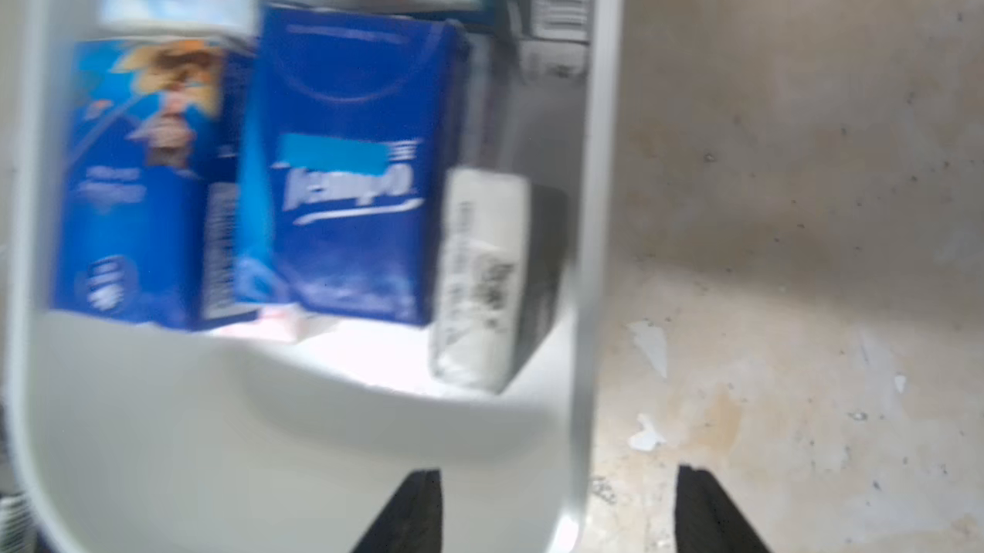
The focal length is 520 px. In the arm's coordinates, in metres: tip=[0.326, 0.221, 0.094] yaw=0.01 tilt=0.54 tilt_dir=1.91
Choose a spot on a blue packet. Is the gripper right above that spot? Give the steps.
Blue packet: at (361, 82)
Where the gripper would land: (558, 448)
Gap right in the picture ≈ -0.049 m
Gap up in the picture ≈ 0.080 m
Picture right, in the arm's axes = (cos(yaw), sin(yaw)) = (cos(0.01), sin(0.01)) = (1.000, 0.010)
Picture up, in the arm's axes = (-sin(yaw), cos(yaw)) = (-0.010, 1.000)
Move = gap right · picture right + gap up · picture up = -0.049 · (1.000, 0.010) + 0.080 · (-0.010, 1.000) = (-0.050, 0.080) m
New position = tip + move = (0.326, 0.221) + (-0.050, 0.080) = (0.276, 0.301) m
Length of the move = √((-0.050)² + 0.080²) = 0.094 m
Lined up (within 0.02 m)? 0.094 ≥ 0.02, so no
